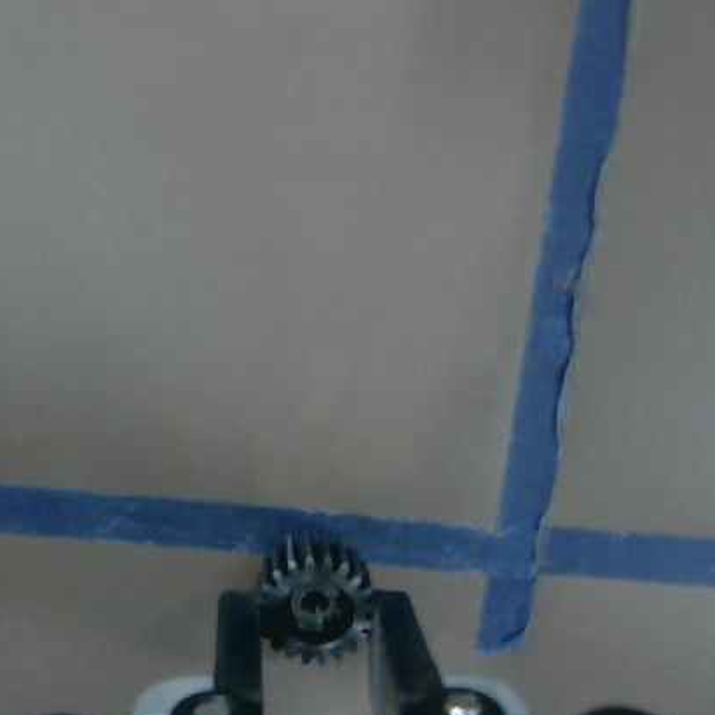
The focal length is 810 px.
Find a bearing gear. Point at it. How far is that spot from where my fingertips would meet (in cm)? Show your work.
Where the fingertips would meet: pixel (313, 642), depth ≈ 16.0 cm
Bearing gear: pixel (313, 597), depth ≈ 14.8 cm
Forward = object depth - fingertip depth = 14.8 - 16.0 = -1.2 cm
Right of the fingertips ≈ -0.1 cm
Down from the fingertips ≈ -1.3 cm
Total distance = sqrt(forward^2 + right^2 + down^2) = sqrt((-1.2)^2 + (-0.1)^2 + (-1.3)^2) = 1.8 cm
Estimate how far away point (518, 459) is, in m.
0.15
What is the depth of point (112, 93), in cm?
13.9
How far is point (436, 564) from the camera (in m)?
0.16
